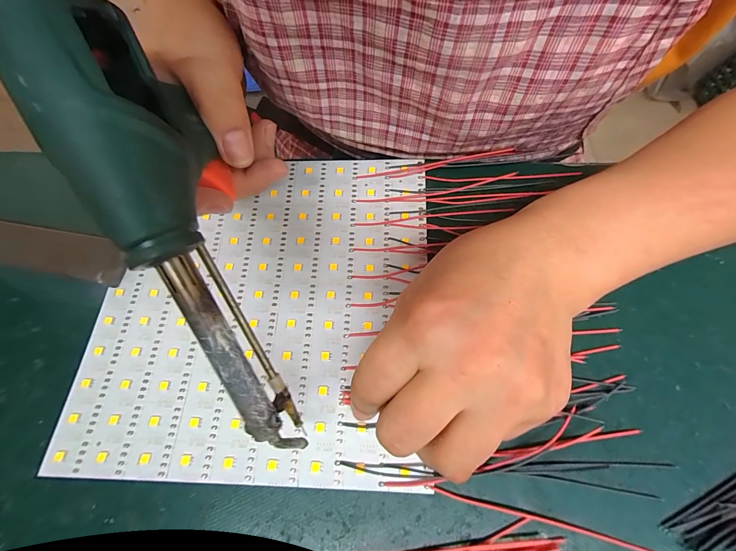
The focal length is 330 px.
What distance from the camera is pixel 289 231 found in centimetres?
23.2

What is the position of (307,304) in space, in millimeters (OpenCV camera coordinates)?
(-39, 19, 213)

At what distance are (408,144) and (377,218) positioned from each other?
5.3cm

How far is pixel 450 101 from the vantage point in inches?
7.05

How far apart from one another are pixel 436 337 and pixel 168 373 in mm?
170

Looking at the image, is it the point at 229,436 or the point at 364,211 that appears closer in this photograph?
the point at 229,436

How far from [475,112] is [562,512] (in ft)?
0.71

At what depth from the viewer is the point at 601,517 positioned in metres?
0.17

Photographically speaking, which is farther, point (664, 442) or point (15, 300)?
point (15, 300)

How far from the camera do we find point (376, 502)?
0.564ft

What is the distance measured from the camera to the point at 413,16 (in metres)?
0.15

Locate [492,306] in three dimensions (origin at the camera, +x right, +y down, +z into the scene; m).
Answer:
(0.048, 0.012, 0.127)

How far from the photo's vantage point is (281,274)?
0.22m

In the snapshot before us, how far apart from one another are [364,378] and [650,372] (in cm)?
17.1

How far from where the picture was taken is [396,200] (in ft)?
0.77

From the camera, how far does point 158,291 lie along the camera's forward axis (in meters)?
0.22

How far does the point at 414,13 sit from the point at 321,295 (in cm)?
15.5

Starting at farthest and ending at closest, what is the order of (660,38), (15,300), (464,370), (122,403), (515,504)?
(15,300)
(122,403)
(515,504)
(660,38)
(464,370)

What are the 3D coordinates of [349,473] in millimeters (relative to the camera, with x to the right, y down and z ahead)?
(-10, 105, 175)

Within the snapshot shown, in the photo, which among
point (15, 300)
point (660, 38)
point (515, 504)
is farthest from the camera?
point (15, 300)

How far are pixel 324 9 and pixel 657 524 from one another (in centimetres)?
29.5

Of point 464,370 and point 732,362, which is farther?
point 732,362

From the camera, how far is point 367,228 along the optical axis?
0.753ft
